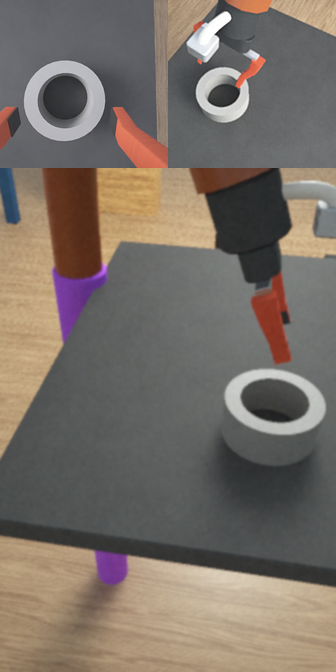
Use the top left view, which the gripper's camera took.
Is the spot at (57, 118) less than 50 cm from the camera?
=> yes
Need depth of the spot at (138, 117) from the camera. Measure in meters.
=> about 0.248 m
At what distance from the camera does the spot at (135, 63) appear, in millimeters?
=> about 249 mm
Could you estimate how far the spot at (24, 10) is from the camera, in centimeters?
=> about 22.0 cm
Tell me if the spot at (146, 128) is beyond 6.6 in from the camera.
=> yes
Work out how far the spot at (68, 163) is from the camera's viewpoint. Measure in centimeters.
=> about 22.7 cm
